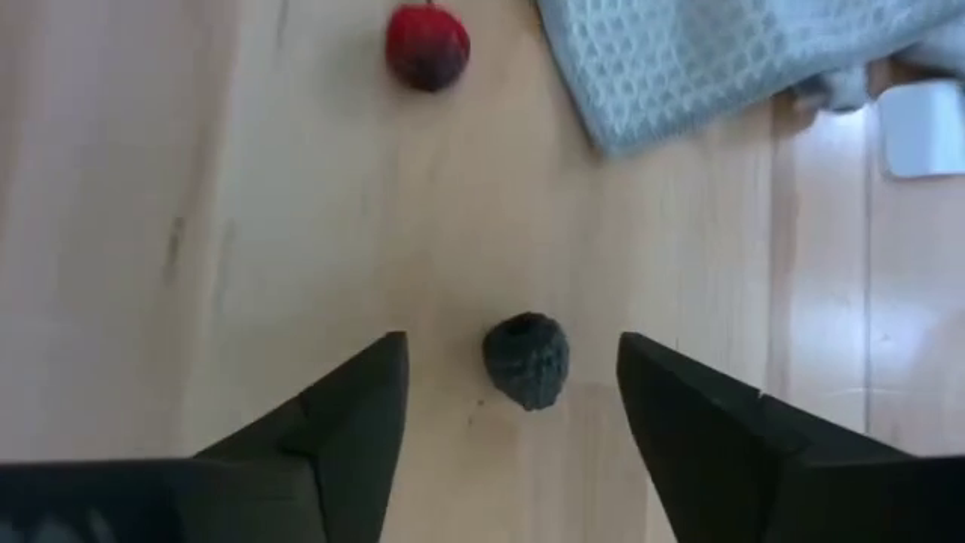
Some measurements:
Query: Distance of the dark berry located at (525, 359) relative to the cloth located at (724, 61)?
Result: 12.5 centimetres or so.
Query: How wide is the dark berry located at (525, 359) where the fingers would close on it?
Result: I'd put it at 2.4 centimetres.
Query: What is the depth value of the cloth located at (724, 61)?
Result: 16.8 centimetres.
Query: Distance of the dark berry located at (525, 359) from the lens?
Result: It's about 13.5 centimetres away.
